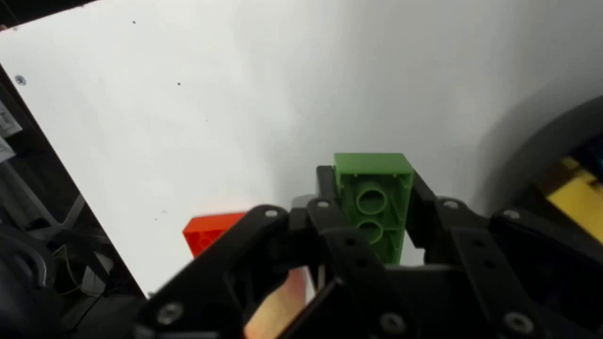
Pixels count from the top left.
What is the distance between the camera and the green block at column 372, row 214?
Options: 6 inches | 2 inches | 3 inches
6 inches
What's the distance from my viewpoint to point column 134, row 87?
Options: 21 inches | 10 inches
10 inches
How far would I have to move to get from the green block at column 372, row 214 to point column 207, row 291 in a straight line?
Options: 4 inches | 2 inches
4 inches
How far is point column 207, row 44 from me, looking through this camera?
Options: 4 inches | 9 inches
9 inches
